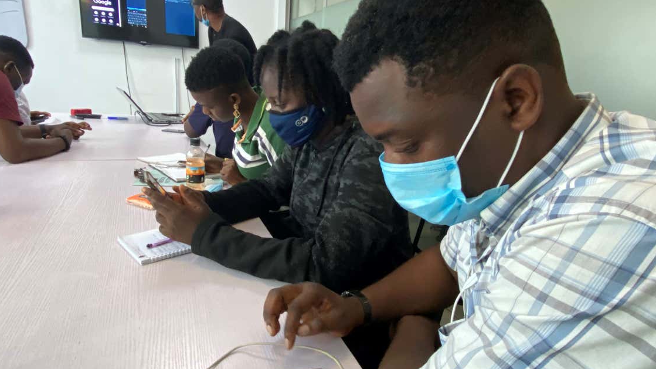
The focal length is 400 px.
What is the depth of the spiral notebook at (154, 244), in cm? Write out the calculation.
Endpoints: (117, 239), (191, 251)
Physical size ≈ 18.0 cm
Size in the image = sqrt((191 - 117)^2 + (251 - 239)^2) = 75 px
Depth = focal length * physical size / size in the image = 400 * 18.0 / 75 = 96.0 cm
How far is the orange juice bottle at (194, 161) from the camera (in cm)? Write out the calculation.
Endpoints: (195, 137), (195, 190)
Physical size ≈ 21.2 cm
Size in the image = 190 - 137 = 53 px
Depth = focal length * physical size / size in the image = 400 * 21.2 / 53 = 160.0 cm
